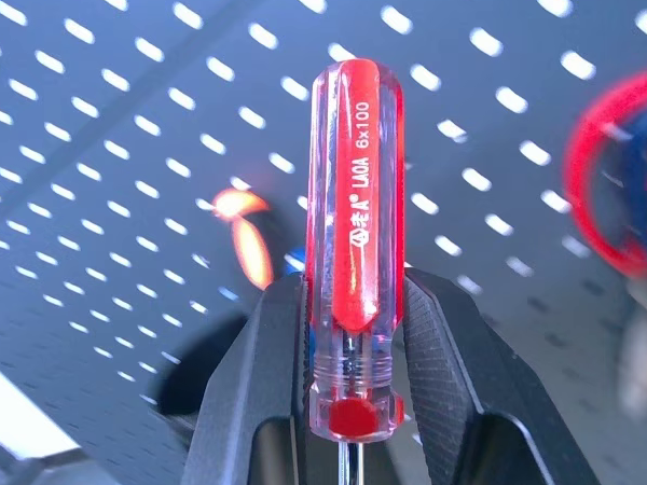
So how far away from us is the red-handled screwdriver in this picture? 3.6 inches
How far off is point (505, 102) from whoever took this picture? 6.2 inches
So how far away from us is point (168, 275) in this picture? 9.1 inches
